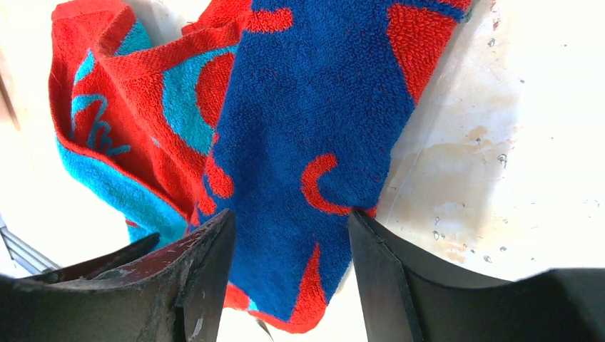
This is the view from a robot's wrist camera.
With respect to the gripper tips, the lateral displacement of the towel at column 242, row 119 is 2.4 centimetres left.
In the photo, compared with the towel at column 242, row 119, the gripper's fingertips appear lower.
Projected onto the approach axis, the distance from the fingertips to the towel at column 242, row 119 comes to 3.1 centimetres.
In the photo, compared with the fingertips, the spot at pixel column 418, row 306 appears lower.
